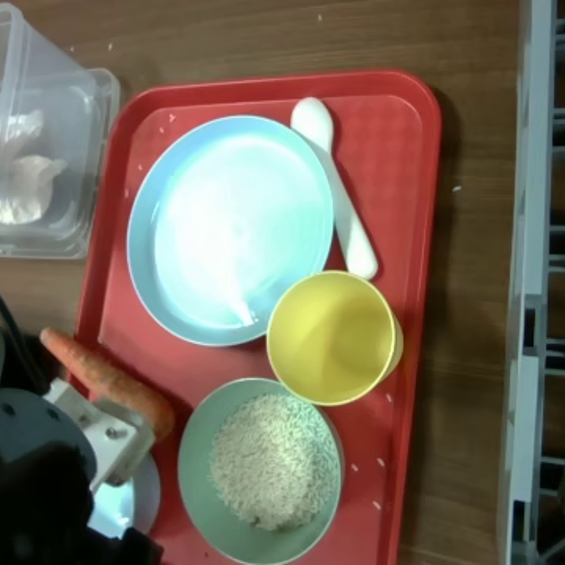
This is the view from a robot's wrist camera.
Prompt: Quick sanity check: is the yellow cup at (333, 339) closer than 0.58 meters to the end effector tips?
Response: Yes

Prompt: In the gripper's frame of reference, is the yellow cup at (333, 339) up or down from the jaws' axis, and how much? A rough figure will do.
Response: Down by 5 inches.

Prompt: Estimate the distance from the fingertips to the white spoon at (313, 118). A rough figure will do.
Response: Roughly 13 inches.

